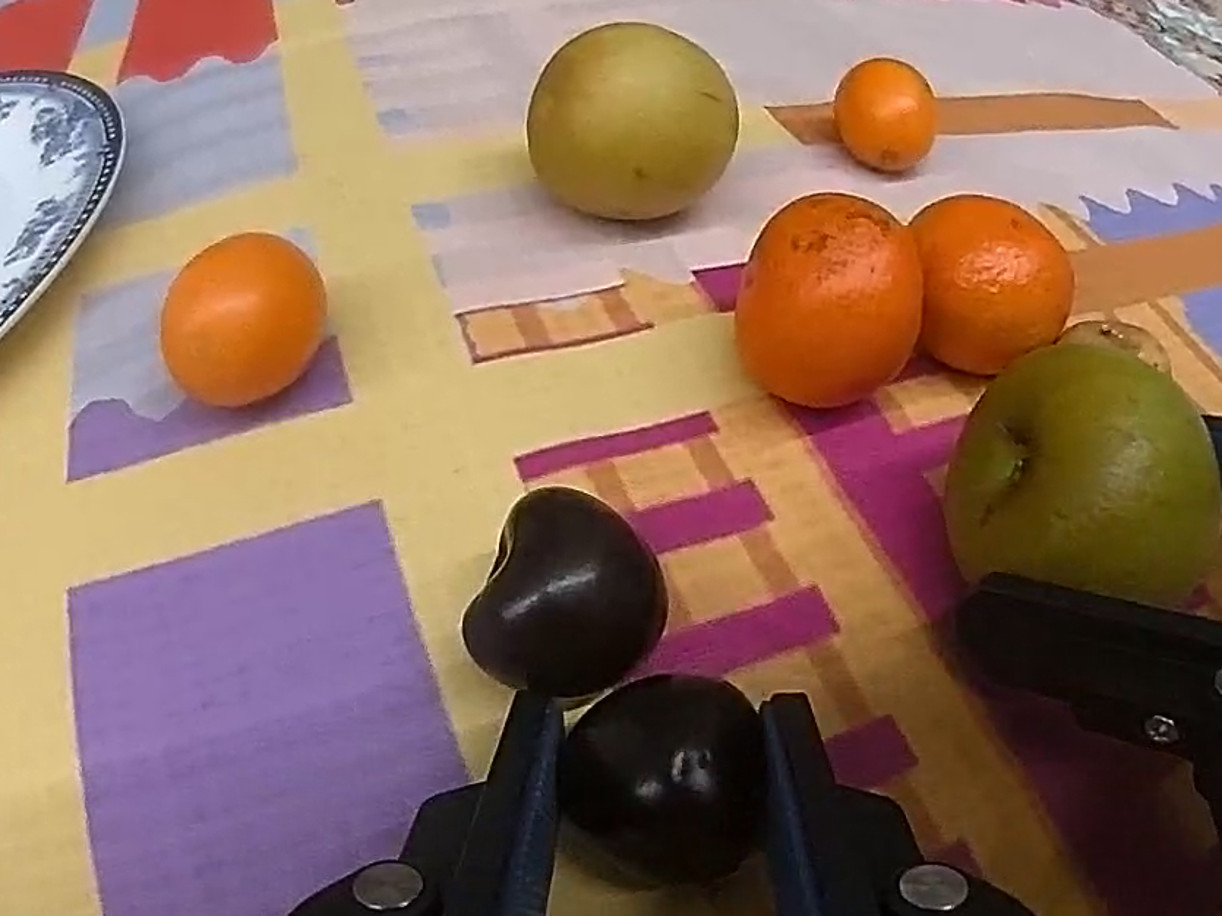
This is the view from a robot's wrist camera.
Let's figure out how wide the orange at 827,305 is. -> The span of the orange at 827,305 from edge to edge is 3.4 centimetres.
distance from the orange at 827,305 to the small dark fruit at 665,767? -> The Euclidean distance from the orange at 827,305 to the small dark fruit at 665,767 measures 8.5 centimetres.
